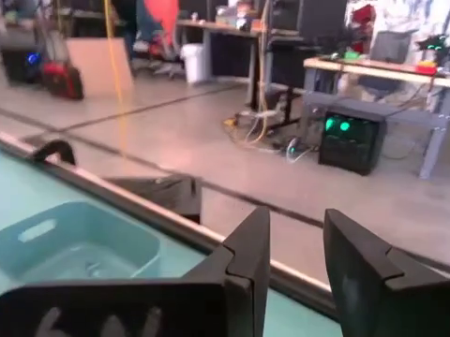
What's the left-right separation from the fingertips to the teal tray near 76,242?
Left: 24.0 centimetres

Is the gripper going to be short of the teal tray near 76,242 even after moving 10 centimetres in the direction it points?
Yep

